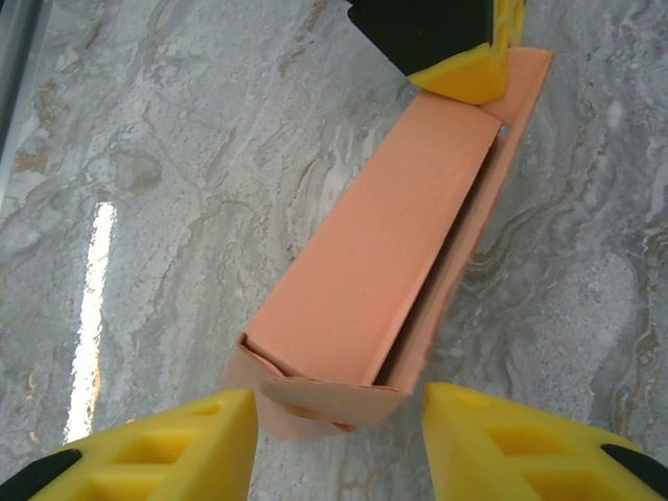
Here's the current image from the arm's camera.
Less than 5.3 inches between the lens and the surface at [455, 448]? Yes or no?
yes
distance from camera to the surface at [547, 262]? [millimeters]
roughly 280 millimeters
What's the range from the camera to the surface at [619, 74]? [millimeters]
roughly 365 millimeters
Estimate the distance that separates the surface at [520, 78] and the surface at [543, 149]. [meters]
roughly 0.176 meters
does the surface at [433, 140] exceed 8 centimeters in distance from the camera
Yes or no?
yes
